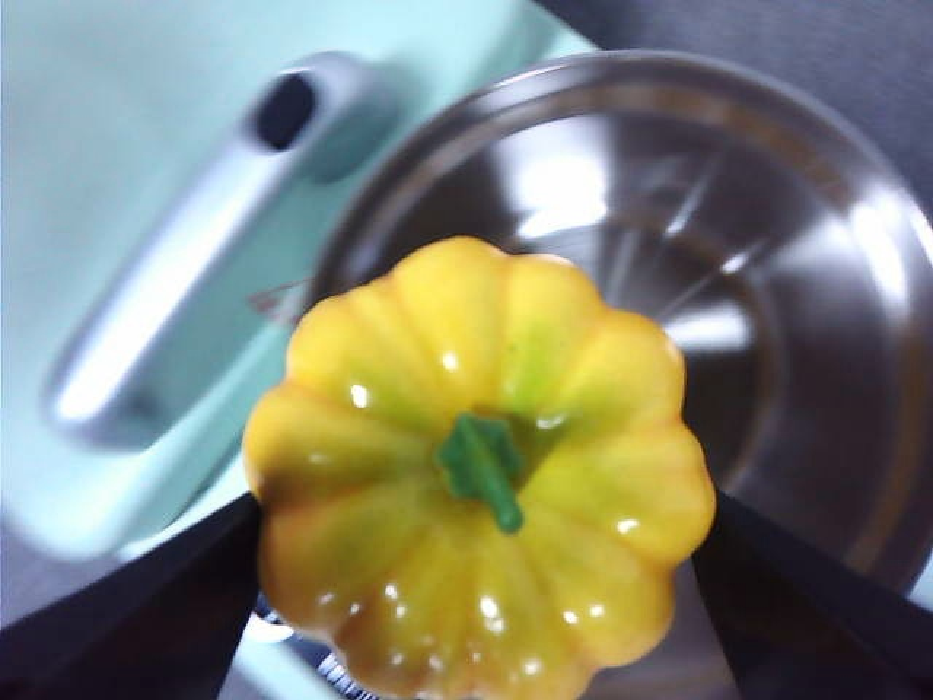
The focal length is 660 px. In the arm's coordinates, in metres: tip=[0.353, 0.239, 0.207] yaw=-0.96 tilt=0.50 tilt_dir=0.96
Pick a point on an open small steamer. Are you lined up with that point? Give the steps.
Open small steamer: at (787, 292)
Where the gripper would land: (483, 505)
Error right in the picture: about 0.071 m
Error up in the picture: about 0.051 m
Picture right, in the arm's axes = (cos(yaw), sin(yaw)) = (cos(-0.96), sin(-0.96)) = (0.574, -0.819)
Picture up, in the arm's axes = (-sin(yaw), cos(yaw)) = (0.819, 0.574)
Move = error right * picture right + error up * picture up = 0.071 * (0.574, -0.819) + 0.051 * (0.819, 0.574) = (0.083, -0.029) m
New position = tip + move = (0.353, 0.239) + (0.083, -0.029) = (0.436, 0.210) m
Length of the move = sqrt(0.083^2 + (-0.029)^2) = 0.088 m
Lined up (within 0.02 m)? 0.088 >= 0.02, so no
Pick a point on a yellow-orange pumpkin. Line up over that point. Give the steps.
Yellow-orange pumpkin: at (481, 465)
Where the gripper would land: (483, 505)
Error right in the picture: about 0.006 m
Error up in the picture: about 0.010 m
Picture right, in the arm's axes = (cos(yaw), sin(yaw)) = (cos(-0.96), sin(-0.96)) = (0.574, -0.819)
Picture up, in the arm's axes = (-sin(yaw), cos(yaw)) = (0.819, 0.574)
Move = error right * picture right + error up * picture up = 0.006 * (0.574, -0.819) + 0.010 * (0.819, 0.574) = (0.012, 0.001) m
New position = tip + move = (0.353, 0.239) + (0.012, 0.001) = (0.365, 0.240) m
Length of the move = sqrt(0.012^2 + 0.001^2) = 0.012 m
Lined up to begin with (within 0.02 m)? 0.012 < 0.02, so yes
